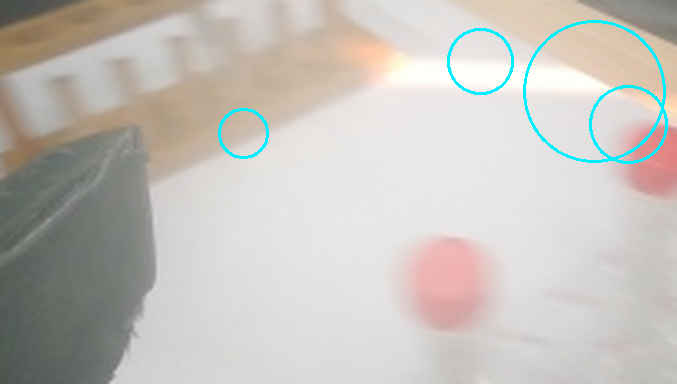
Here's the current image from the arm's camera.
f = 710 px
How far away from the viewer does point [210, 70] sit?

46.0 centimetres

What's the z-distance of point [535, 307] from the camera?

30.9 centimetres

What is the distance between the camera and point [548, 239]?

33.7 centimetres

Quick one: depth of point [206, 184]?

40.3 centimetres

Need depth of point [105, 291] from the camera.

8.2 centimetres

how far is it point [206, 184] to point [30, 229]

33.5 centimetres

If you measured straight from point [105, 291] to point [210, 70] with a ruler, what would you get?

39.2 centimetres

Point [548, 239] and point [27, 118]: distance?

34.1 centimetres

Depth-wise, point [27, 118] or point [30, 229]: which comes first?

point [30, 229]

